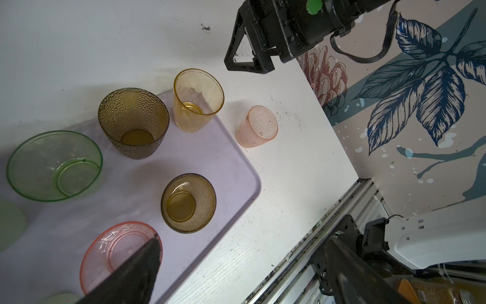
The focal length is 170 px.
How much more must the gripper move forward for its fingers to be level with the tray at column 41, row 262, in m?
0.068 m
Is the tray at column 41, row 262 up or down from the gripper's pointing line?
down
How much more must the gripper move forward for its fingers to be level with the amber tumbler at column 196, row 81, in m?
0.269 m
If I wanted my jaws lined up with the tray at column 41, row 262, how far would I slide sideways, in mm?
left: 240 mm
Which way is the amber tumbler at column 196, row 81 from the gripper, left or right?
left
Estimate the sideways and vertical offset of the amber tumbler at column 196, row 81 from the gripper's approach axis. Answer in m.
left: 0.079 m; up: 0.049 m
